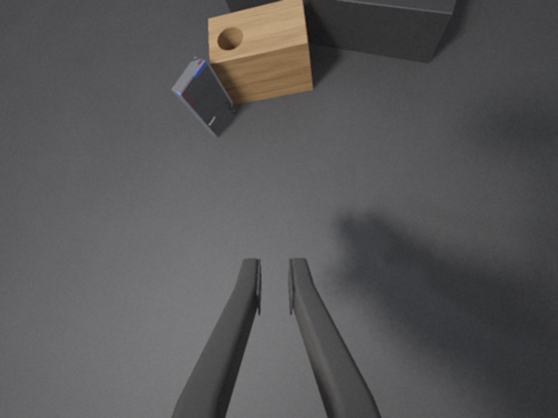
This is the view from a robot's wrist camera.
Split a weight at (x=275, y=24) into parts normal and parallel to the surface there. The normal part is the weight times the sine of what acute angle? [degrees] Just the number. 90
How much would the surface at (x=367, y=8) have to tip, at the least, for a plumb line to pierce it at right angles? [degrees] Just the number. 89
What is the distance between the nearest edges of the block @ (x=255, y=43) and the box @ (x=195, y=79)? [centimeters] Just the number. 0.5
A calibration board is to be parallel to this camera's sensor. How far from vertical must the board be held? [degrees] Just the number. 74
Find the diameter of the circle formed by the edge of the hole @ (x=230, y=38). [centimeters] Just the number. 2.1
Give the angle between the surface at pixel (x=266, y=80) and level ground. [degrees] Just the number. 90
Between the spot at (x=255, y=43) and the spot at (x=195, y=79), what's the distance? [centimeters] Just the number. 5.3
